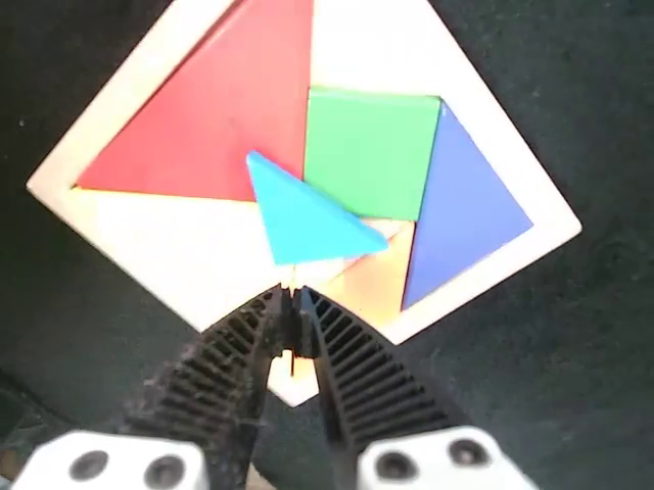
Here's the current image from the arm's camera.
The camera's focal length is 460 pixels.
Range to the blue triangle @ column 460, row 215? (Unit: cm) 14.3 cm
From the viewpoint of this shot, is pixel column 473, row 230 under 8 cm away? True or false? false
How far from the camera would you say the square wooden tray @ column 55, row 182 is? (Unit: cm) 14.1 cm
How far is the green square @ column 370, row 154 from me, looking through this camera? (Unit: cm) 13.3 cm
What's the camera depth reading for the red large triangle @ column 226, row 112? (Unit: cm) 13.0 cm
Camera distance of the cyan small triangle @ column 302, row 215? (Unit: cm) 13.5 cm
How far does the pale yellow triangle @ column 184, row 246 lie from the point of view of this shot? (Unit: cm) 15.2 cm
